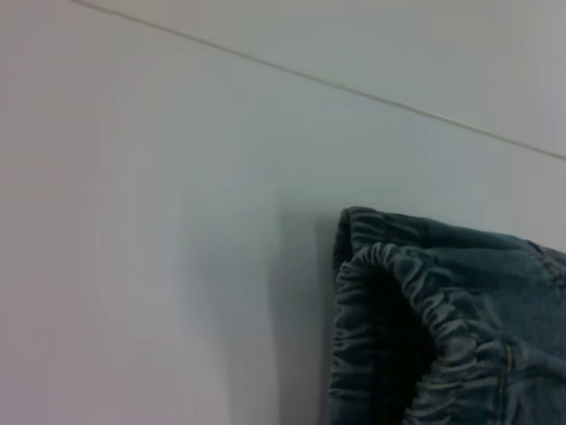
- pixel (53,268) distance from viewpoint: 20.5 cm.
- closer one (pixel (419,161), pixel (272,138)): Pixel (272,138).
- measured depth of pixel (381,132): 33.4 cm.
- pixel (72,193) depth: 22.4 cm.
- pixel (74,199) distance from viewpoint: 22.3 cm.
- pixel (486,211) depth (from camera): 33.6 cm.
